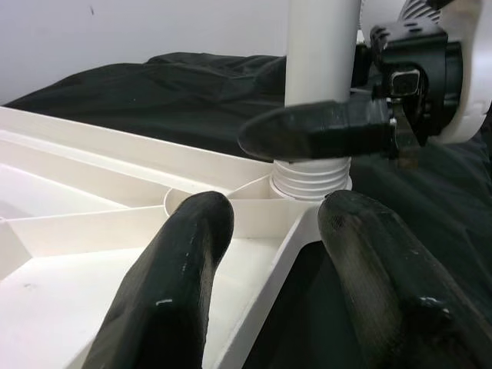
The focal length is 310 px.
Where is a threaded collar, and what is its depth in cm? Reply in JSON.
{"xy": [312, 176], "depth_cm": 18.6}
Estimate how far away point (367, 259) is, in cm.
6.6
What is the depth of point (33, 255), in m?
0.206
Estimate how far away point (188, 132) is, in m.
0.355
